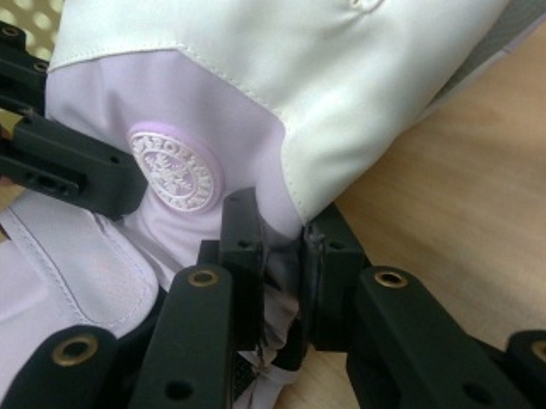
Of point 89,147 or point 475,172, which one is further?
point 475,172

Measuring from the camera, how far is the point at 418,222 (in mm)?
154

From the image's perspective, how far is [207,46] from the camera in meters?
0.077

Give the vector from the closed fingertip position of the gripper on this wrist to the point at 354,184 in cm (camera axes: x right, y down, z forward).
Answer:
(3.7, -1.5, 5.5)

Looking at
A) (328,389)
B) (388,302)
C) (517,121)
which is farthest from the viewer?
(517,121)

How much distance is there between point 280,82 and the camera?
81 millimetres

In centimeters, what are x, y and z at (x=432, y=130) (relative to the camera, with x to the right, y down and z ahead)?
(6.9, -3.3, 16.9)

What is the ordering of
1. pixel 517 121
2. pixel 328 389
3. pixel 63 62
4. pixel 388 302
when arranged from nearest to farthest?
pixel 388 302 < pixel 63 62 < pixel 328 389 < pixel 517 121

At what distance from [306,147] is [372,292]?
0.113 feet

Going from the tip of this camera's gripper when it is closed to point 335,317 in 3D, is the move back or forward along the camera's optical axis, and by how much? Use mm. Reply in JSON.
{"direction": "back", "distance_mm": 29}

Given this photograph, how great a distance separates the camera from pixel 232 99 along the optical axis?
0.084 meters

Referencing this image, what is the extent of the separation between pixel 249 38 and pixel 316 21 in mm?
14

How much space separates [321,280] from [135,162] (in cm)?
5.7

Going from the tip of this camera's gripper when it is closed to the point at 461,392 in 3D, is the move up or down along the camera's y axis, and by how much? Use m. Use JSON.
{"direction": "down", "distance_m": 0.017}

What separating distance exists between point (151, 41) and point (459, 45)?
0.062 m

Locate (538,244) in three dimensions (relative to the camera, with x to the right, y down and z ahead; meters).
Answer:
(0.094, 0.014, 0.141)

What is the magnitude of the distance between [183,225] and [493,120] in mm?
137

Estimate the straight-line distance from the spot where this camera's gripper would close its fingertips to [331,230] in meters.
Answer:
0.030

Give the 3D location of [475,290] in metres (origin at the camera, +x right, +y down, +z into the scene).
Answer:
(0.072, 0.031, 0.140)

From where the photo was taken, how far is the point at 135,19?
0.079 metres

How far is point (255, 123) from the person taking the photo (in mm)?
88

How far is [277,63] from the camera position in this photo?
0.079 metres

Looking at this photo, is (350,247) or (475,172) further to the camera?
(475,172)

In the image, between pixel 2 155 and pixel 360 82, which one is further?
pixel 2 155

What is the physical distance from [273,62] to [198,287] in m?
0.049

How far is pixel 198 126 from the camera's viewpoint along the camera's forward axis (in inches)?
3.50

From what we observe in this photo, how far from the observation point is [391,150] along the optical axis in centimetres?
17.0
